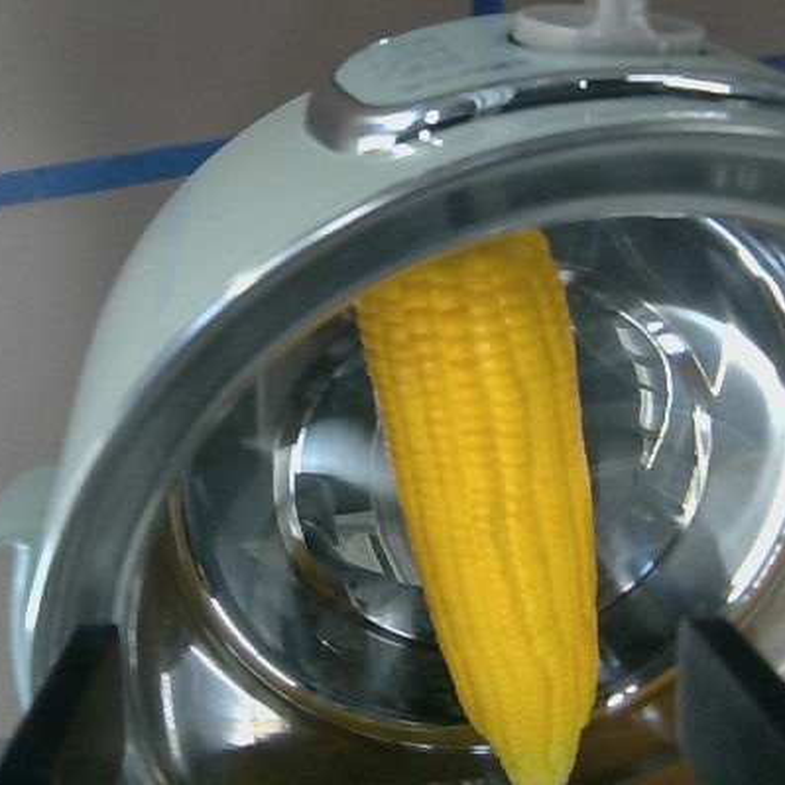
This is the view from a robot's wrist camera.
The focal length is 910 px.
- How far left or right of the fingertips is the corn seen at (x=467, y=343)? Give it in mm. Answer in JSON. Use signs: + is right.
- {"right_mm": 19}
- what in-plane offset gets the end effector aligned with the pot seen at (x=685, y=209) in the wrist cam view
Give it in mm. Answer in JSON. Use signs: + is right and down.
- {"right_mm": 51, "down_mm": -76}
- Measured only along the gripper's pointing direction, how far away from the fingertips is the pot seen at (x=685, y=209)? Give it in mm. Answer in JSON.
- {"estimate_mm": 6}
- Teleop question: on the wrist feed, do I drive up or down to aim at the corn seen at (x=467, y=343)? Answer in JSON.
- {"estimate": "up"}
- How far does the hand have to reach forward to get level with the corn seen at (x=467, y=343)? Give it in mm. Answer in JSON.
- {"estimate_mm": 43}
